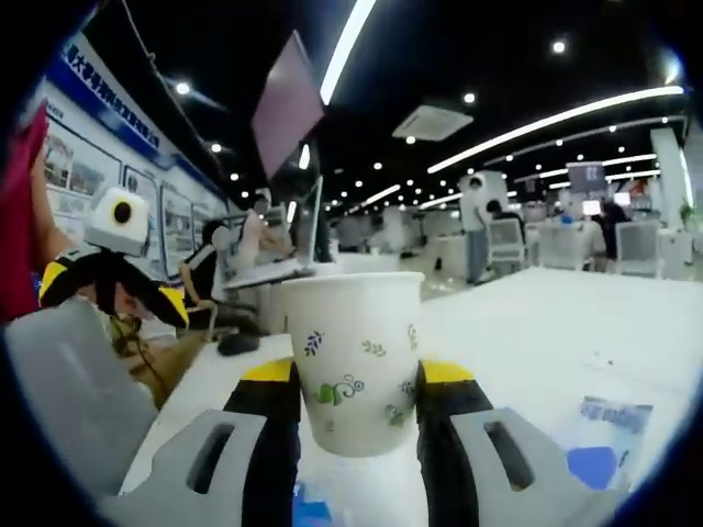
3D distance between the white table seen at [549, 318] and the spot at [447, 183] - 5.55 metres
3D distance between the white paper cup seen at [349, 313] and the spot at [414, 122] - 3.40 metres
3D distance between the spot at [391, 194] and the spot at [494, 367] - 5.40 metres
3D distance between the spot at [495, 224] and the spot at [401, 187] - 3.23 metres
